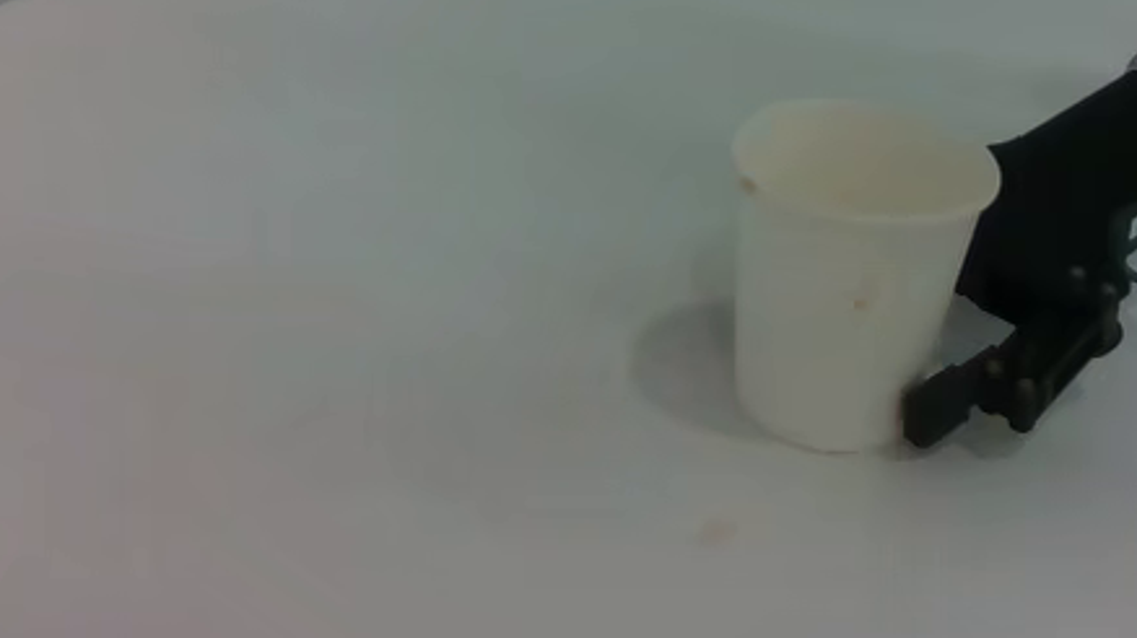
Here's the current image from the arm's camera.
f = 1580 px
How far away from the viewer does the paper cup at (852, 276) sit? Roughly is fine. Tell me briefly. From the lens, the paper cup at (852, 276) is about 40 cm away.
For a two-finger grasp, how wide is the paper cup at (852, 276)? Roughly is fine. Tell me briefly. The real-world width of the paper cup at (852, 276) is close to 6 cm.
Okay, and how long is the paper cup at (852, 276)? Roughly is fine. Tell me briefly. The estimate for the length of the paper cup at (852, 276) is 10 cm.
